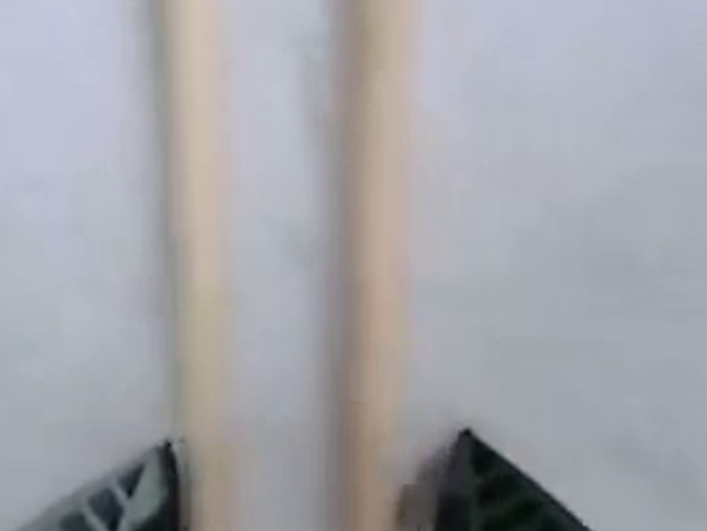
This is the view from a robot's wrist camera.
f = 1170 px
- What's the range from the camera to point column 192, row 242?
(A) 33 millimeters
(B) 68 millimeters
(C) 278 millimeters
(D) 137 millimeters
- (D) 137 millimeters
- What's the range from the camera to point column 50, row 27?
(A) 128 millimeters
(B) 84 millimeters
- (A) 128 millimeters
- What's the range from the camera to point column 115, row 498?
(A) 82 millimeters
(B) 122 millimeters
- (B) 122 millimeters
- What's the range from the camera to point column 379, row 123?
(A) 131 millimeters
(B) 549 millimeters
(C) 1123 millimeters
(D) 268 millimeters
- (A) 131 millimeters
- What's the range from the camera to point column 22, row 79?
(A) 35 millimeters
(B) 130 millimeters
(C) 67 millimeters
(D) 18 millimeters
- (B) 130 millimeters
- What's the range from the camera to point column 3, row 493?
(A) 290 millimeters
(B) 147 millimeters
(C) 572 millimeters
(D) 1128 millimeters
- (B) 147 millimeters
